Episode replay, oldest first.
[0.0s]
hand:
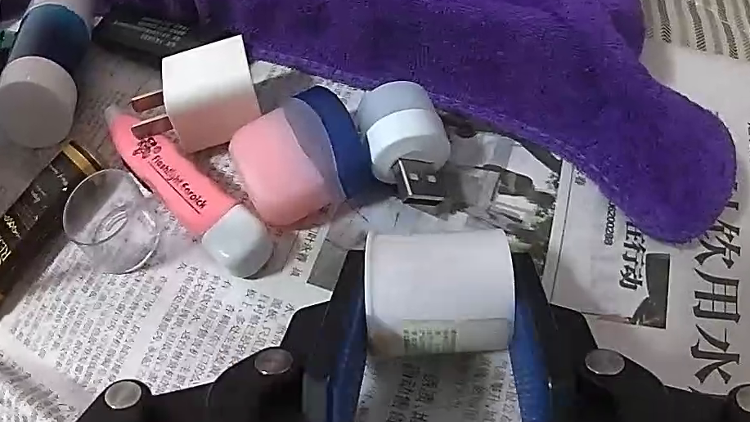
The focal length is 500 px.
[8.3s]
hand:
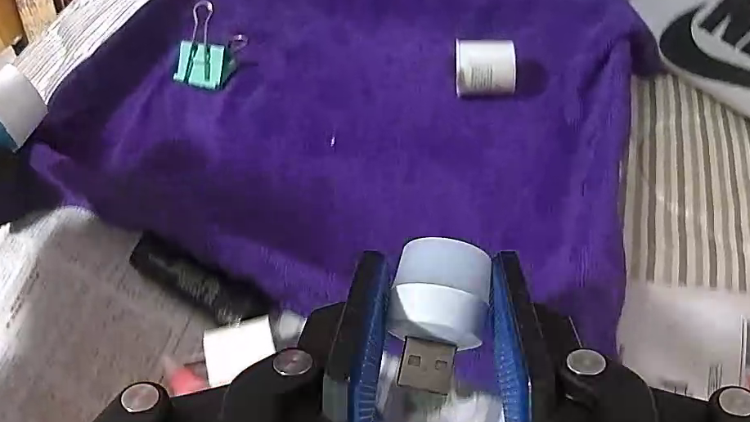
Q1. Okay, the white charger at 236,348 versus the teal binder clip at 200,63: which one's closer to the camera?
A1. Between the white charger at 236,348 and the teal binder clip at 200,63, the one that comes first in depth is the white charger.

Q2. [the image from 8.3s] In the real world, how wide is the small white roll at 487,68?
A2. The small white roll at 487,68 measures 1.3 inches across.

